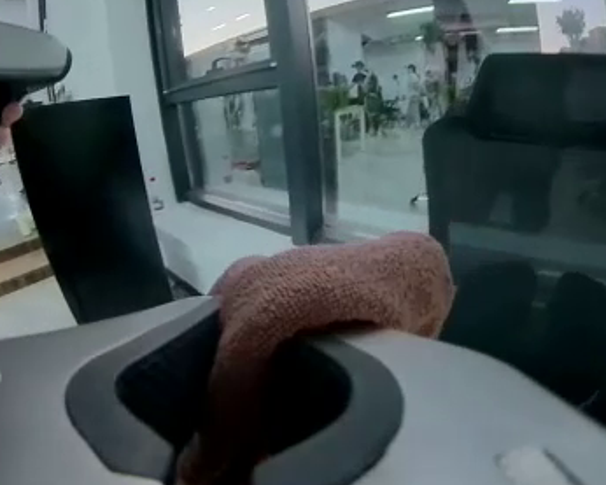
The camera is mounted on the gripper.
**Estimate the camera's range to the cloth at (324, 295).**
0.09 meters.

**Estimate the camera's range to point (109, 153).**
0.68 meters.

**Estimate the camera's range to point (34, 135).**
0.46 meters.

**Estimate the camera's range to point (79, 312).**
0.76 meters.

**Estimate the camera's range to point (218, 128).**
1.24 meters.

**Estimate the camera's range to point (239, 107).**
1.08 meters.

